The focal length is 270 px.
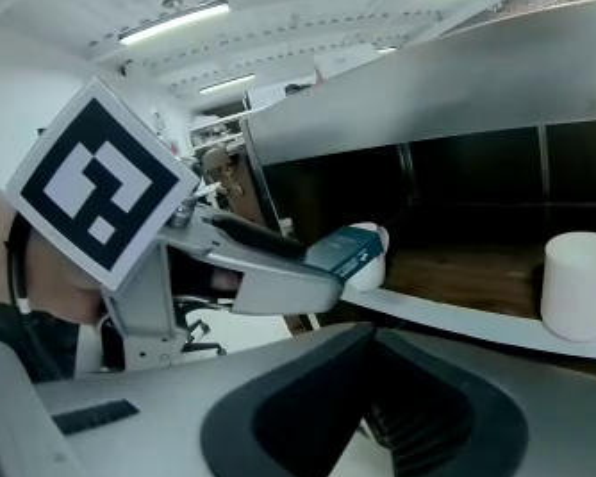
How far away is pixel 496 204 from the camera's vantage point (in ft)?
1.697

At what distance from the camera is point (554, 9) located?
0.075 metres

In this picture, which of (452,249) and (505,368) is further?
(452,249)

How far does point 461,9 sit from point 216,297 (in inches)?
209.27

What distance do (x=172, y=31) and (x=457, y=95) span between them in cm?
445.2

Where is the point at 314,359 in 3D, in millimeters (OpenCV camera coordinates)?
(4, 40, 89)

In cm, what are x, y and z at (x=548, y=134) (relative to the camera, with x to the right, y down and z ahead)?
(50.8, -20.4, 36.8)

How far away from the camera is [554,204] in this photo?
408 mm

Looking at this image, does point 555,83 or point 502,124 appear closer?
point 555,83

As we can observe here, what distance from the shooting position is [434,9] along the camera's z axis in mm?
3245

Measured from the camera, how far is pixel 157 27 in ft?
7.446

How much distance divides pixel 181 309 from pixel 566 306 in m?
0.323

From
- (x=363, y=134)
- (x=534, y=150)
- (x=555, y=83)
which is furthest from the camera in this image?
(x=534, y=150)

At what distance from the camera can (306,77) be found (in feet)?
15.581

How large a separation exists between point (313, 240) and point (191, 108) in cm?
554.5

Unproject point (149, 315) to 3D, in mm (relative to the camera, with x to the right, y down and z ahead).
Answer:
(-72, 37, 129)

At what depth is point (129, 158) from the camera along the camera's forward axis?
0.110 meters

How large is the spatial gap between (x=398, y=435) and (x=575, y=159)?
62.2 centimetres

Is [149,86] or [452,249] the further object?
[149,86]

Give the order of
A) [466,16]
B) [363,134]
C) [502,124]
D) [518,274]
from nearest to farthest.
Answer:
[502,124]
[363,134]
[518,274]
[466,16]

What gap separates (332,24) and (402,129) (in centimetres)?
495.0

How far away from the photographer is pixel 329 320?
0.549 metres

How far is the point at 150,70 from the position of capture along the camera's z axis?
13.385 ft
